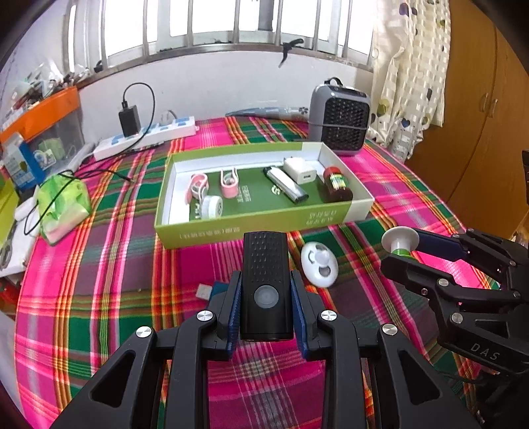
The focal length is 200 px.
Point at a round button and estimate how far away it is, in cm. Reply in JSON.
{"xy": [267, 297], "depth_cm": 10.1}
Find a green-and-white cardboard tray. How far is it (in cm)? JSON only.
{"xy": [177, 231], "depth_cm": 17.5}
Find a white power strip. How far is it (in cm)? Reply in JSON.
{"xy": [184, 127], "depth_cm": 37.3}
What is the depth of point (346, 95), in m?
0.26
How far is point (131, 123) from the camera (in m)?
0.34
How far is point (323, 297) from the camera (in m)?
0.17
